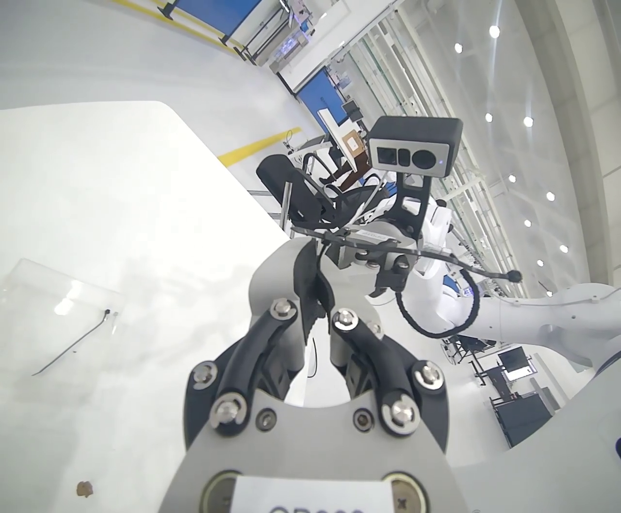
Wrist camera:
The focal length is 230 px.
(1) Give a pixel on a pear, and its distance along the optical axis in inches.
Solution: pear not found
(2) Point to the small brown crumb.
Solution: 86,488
